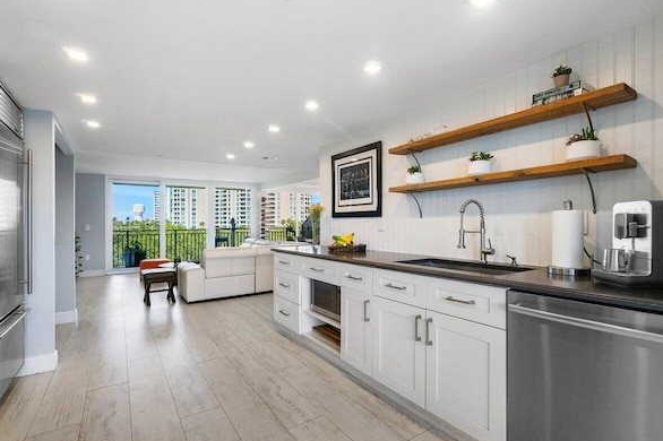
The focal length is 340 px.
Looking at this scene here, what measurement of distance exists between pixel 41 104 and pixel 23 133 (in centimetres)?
31

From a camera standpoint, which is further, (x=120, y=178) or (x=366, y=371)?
(x=120, y=178)

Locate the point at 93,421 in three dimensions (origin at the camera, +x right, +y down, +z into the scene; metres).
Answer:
(-1.47, 1.24, 2.11)

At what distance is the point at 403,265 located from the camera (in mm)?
2193

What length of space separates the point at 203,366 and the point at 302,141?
291 centimetres

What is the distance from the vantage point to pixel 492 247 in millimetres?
2408

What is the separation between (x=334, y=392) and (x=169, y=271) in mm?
3767

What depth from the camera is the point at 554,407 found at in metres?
1.39

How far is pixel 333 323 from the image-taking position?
289cm

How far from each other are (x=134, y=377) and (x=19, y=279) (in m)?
1.15

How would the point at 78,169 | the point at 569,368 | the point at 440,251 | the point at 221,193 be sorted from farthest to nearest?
1. the point at 221,193
2. the point at 78,169
3. the point at 440,251
4. the point at 569,368

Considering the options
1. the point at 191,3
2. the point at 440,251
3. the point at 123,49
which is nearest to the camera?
the point at 191,3

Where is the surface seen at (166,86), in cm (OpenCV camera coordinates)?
(-129, -105, 272)

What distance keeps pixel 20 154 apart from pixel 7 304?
1.17 m

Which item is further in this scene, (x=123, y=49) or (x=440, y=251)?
(x=440, y=251)

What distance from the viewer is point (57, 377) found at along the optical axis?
277cm

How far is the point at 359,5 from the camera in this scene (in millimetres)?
1677

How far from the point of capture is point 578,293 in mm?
1311

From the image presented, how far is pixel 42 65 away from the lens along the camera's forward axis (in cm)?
234

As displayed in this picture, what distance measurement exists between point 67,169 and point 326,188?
3397mm

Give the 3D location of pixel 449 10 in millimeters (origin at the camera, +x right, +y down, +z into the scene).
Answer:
(596, -1052, 1702)

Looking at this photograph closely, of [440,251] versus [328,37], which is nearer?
[328,37]

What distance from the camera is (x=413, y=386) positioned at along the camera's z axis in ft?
6.72
